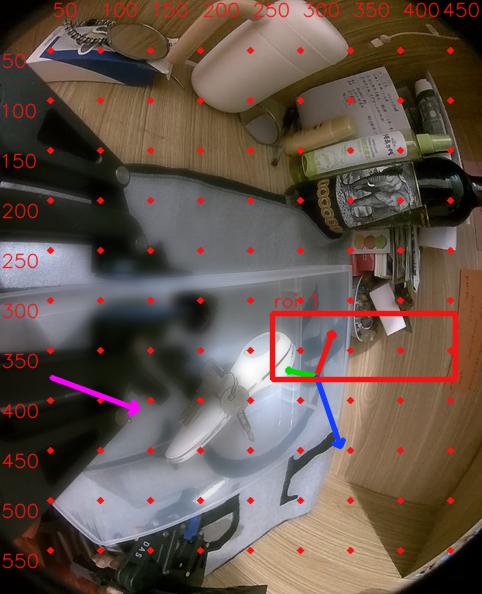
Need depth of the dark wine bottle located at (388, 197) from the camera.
160 millimeters
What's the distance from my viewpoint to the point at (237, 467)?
151 millimeters
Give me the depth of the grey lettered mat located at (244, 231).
205 millimeters
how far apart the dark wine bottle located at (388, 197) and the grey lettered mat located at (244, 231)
141 millimeters
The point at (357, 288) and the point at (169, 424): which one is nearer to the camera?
The point at (169, 424)
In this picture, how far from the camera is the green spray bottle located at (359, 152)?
192 millimeters
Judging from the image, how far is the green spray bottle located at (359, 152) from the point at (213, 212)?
180 millimeters
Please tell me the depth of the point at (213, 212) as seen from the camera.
184 millimeters
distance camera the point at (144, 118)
142 millimeters
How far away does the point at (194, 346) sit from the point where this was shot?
183 millimeters
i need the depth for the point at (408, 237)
210 millimeters
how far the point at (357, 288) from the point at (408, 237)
108 millimeters
